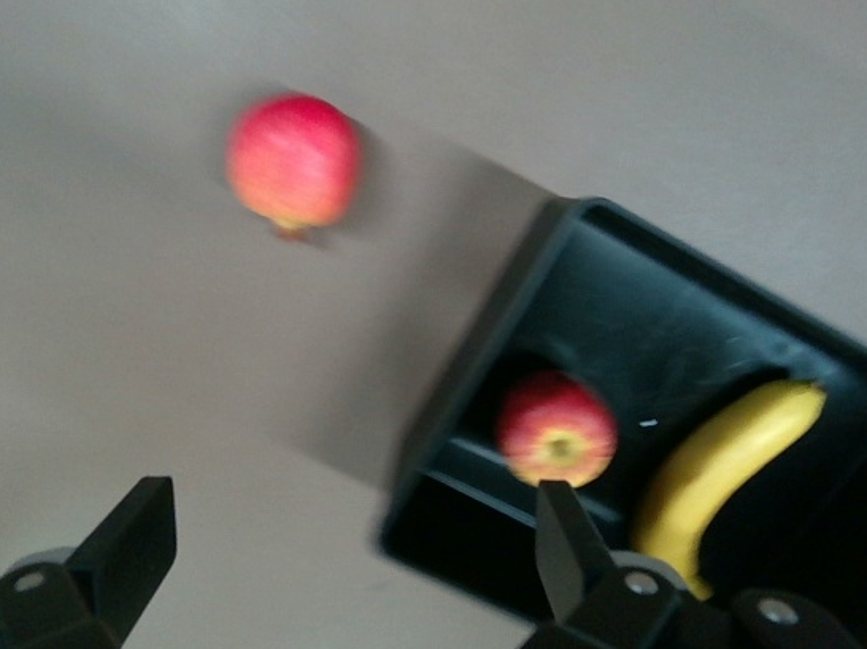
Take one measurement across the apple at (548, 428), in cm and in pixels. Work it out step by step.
True size ≈ 7.3 cm
Edges: (498, 426), (617, 431)
Apparent size = √((617 - 498)² + (431 - 426)²) = 119 px
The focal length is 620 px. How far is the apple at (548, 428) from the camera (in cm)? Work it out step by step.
Depth = focal length × true size / apparent size = 620 × 7.3 / 119 = 38.0 cm
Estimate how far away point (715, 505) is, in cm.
41.3
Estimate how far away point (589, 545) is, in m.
0.12
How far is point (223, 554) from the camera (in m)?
0.49
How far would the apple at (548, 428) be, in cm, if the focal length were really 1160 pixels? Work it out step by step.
Depth = focal length × true size / apparent size = 1160 × 7.3 / 119 = 71.2 cm
